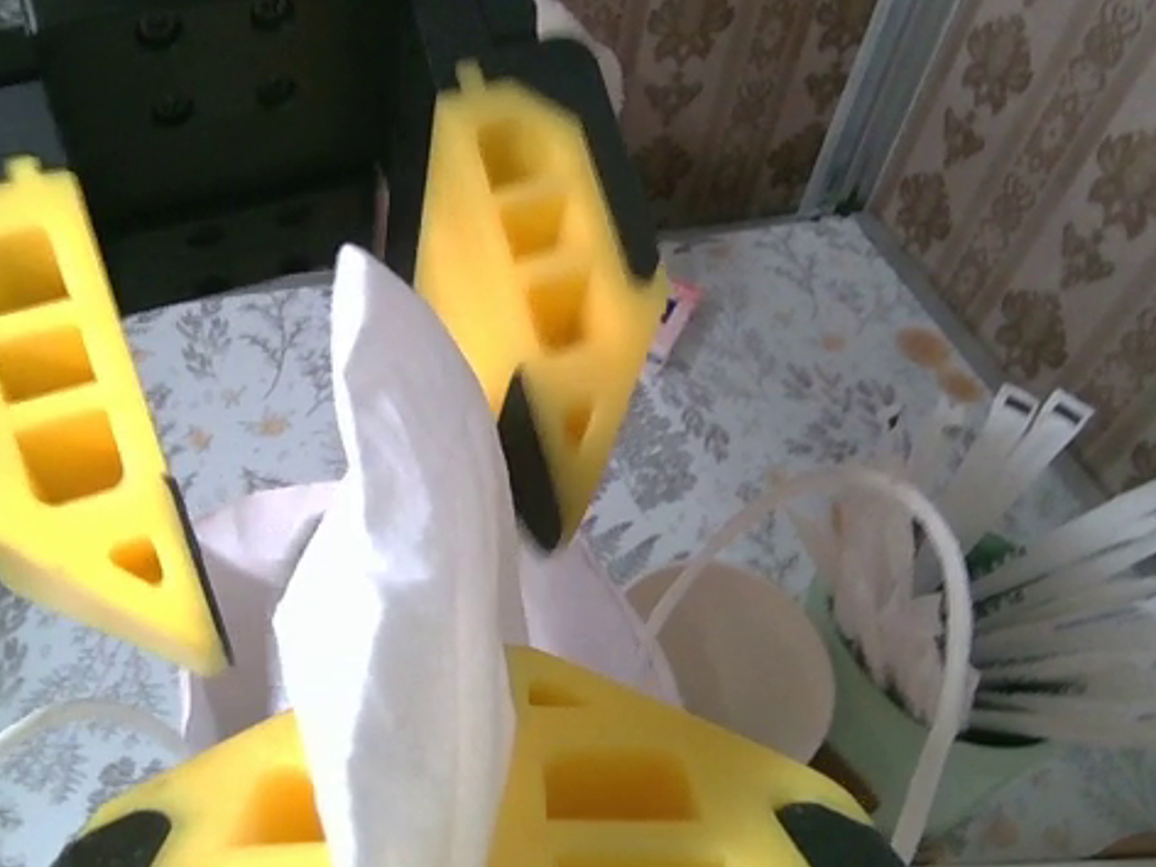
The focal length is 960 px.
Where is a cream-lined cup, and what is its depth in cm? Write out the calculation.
Location: (745, 652)
Edge pixels: (667, 615), (831, 697)
Apparent span = sqrt((831 - 667)^2 + (697 - 615)^2) = 183 px
Physical span: about 6.5 cm
Distance = focal length * physical span / apparent span = 960 * 6.5 / 183 = 34.1 cm
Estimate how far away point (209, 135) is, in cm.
15.2
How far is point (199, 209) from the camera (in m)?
0.163
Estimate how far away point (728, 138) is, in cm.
80.4
